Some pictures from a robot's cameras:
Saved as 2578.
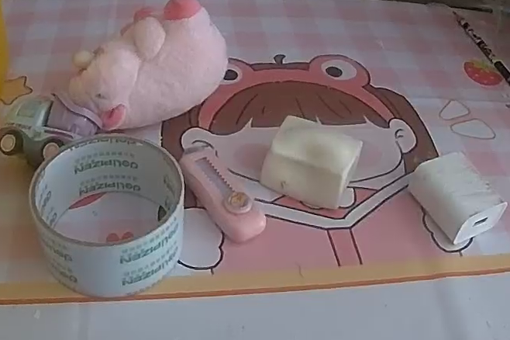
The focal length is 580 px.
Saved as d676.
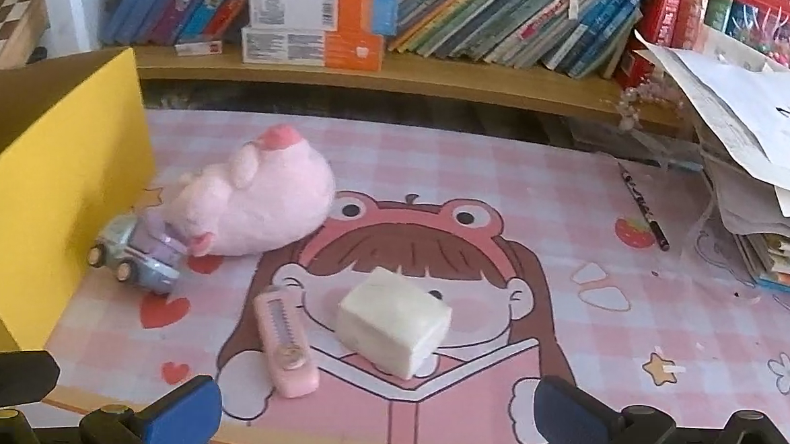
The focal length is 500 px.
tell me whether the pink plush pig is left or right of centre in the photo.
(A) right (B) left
B
